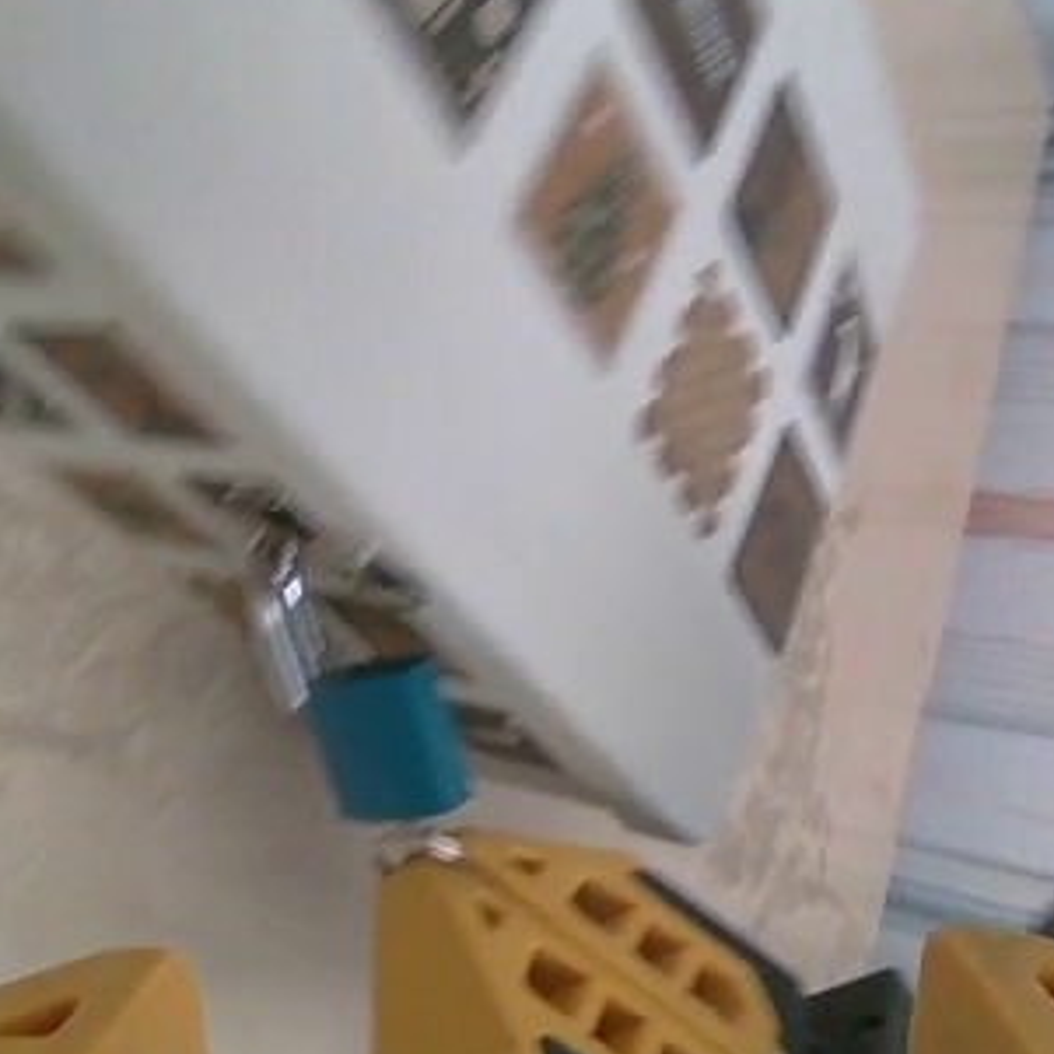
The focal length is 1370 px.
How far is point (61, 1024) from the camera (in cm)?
7.9
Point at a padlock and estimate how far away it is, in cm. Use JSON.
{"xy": [383, 723], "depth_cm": 21.2}
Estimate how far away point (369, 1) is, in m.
0.169
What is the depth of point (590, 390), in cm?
22.3
